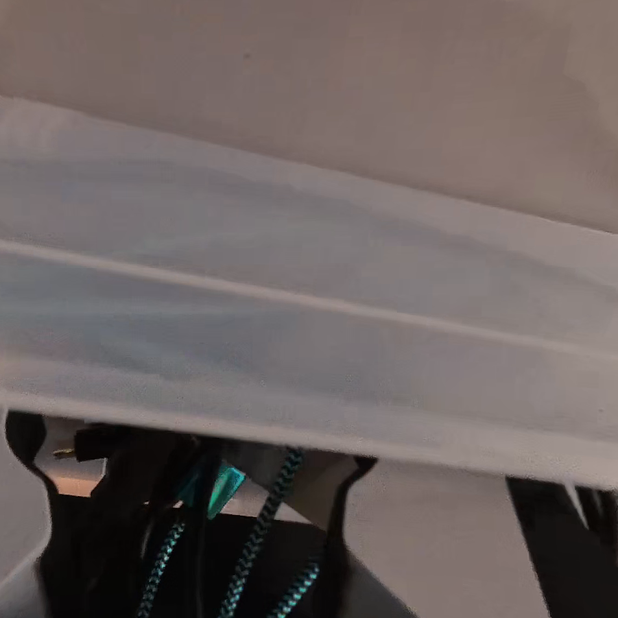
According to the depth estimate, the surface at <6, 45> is 11 cm from the camera.
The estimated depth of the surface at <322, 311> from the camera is 7 cm.
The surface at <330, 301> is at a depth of 7 cm.
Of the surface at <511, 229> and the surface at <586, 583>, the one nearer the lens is the surface at <586, 583>.
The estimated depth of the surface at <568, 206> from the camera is 15 cm.
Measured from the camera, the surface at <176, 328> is 5 cm away.
